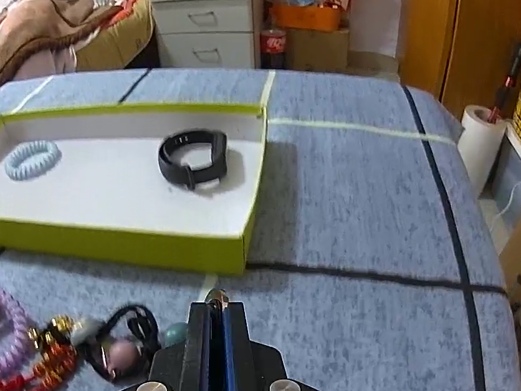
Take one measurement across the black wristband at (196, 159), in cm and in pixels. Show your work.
True size ~ 5.0 cm
Opposite edges: (158, 160), (225, 159)
Size in the image = sqrt((225 - 158)**2 + (160 - 159)**2) = 67 px
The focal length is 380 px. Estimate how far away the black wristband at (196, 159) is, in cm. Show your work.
Depth = focal length * true size / size in the image = 380 * 5.0 / 67 = 28.4 cm
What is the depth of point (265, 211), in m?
0.257
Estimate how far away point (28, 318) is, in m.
0.206
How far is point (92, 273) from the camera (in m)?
0.230
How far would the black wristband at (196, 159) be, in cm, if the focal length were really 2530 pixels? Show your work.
Depth = focal length * true size / size in the image = 2530 * 5.0 / 67 = 188.8 cm
